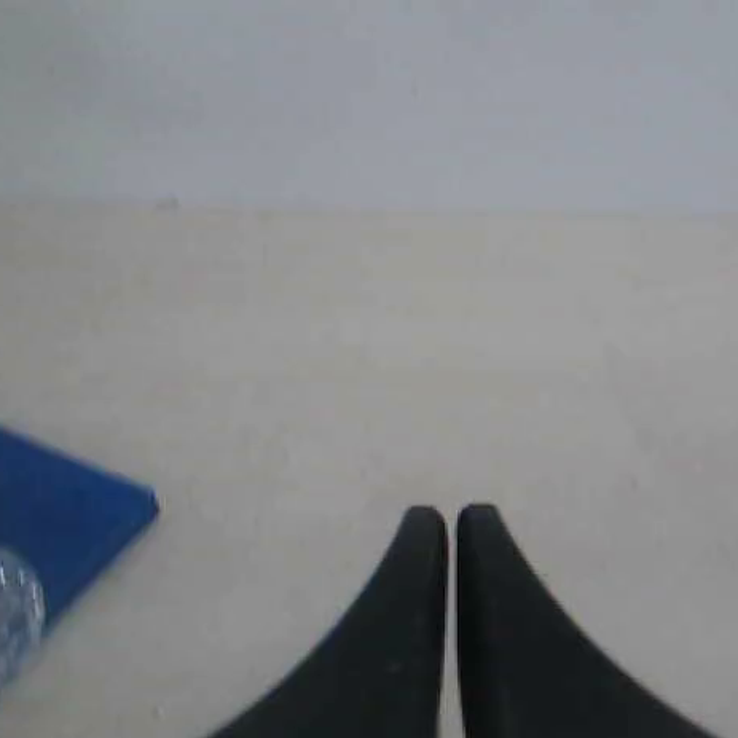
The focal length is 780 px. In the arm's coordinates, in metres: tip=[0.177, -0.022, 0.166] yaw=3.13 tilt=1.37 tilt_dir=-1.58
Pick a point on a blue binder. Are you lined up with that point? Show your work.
Blue binder: pixel (47, 502)
Going straight down, the gripper lands: below the image
Offset right in the image ~ -0.188 m
Offset up in the image ~ 0.194 m
Image right, in the arm's axes = (cos(yaw), sin(yaw)) = (cos(3.13), sin(3.13)) = (-1.000, 0.012)
Image up, in the arm's axes = (-sin(yaw), cos(yaw)) = (-0.012, -1.000)
Move = offset right * image right + offset up * image up = -0.188 * (-1.000, 0.012) + 0.194 * (-0.012, -1.000) = (0.186, -0.196) m
Target = tip + move = (0.177, -0.022) + (0.186, -0.196) = (0.363, -0.218) m
Length of the move = sqrt(0.186**2 + (-0.196)**2) = 0.270 m
Lined up (within 0.02 m)? 0.270 >= 0.02, so no
